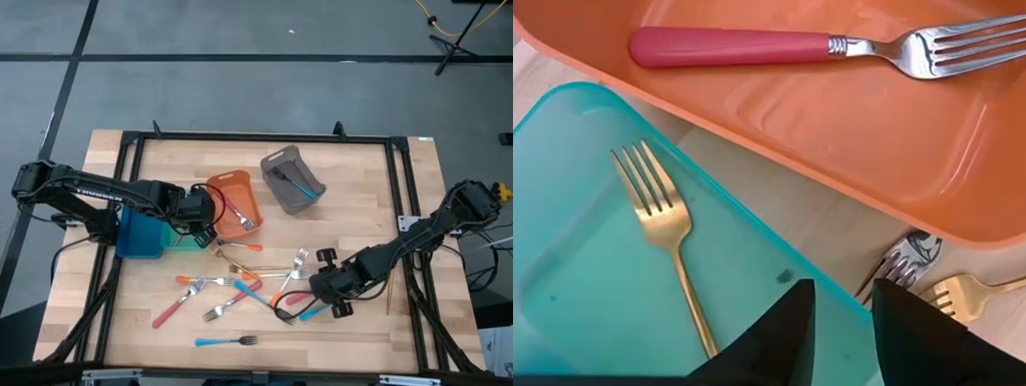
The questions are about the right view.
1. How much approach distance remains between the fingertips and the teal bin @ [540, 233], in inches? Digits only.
3.6
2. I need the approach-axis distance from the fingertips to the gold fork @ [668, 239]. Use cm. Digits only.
8.9
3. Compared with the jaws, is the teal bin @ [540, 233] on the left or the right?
left
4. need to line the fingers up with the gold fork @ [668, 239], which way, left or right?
left
